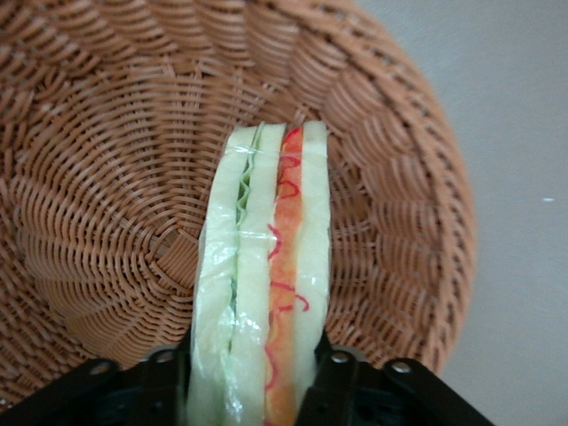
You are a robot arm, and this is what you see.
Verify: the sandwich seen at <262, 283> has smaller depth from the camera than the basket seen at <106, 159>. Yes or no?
Yes
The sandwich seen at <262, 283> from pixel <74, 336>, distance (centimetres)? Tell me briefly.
Between the sandwich seen at <262, 283> and pixel <74, 336>, the distance is 17.8cm.
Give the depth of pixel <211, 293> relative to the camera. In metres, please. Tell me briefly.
Pixel <211, 293> has a depth from the camera of 0.120m.
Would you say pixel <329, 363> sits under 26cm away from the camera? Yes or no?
Yes
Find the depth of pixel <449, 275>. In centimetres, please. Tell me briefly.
From the lens, pixel <449, 275> is about 15.8cm away.
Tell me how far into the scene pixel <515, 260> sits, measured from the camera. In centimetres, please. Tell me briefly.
Pixel <515, 260> lies at roughly 21.0cm from the camera.
